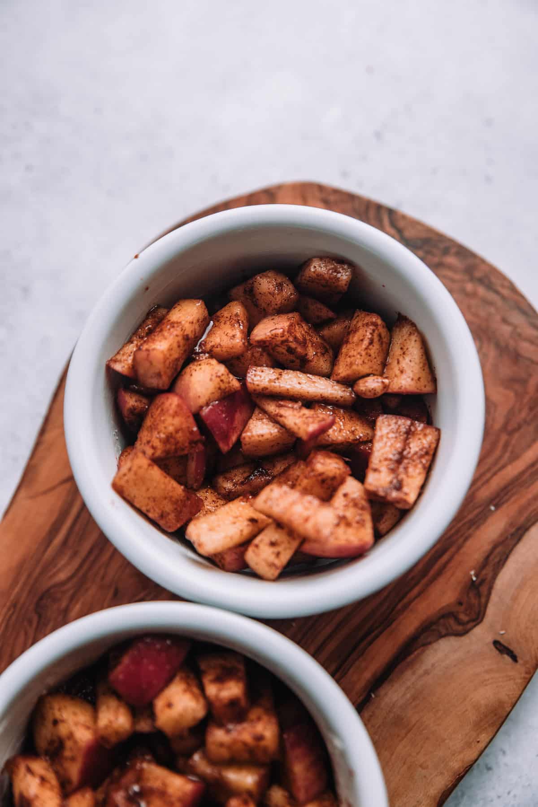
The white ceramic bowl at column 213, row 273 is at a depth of 11.5 inches.
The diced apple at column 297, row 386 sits 10.8 inches from the camera.
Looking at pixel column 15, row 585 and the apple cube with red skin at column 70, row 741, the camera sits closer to the apple cube with red skin at column 70, row 741.
